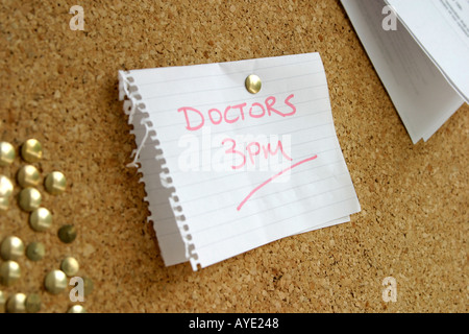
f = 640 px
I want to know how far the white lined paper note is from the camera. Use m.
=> Roughly 0.362 m.
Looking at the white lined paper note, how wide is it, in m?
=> Roughly 0.120 m.
